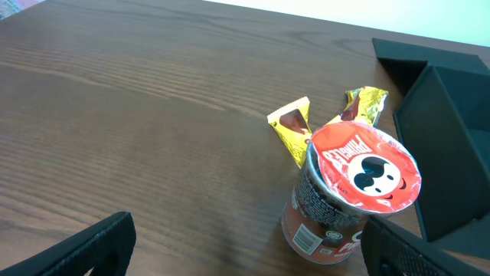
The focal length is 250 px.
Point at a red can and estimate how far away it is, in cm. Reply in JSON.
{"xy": [361, 180], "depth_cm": 14.6}
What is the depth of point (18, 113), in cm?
30.0
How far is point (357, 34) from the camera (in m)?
0.511
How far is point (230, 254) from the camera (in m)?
0.208
